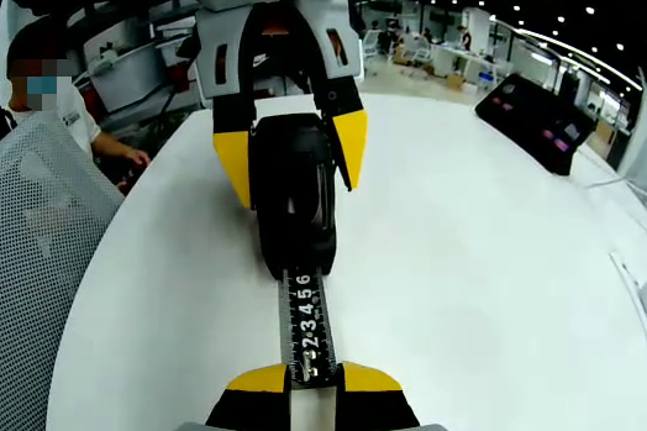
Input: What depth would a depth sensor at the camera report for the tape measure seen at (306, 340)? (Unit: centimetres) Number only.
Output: 12.7
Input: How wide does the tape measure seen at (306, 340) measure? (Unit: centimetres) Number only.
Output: 2.6
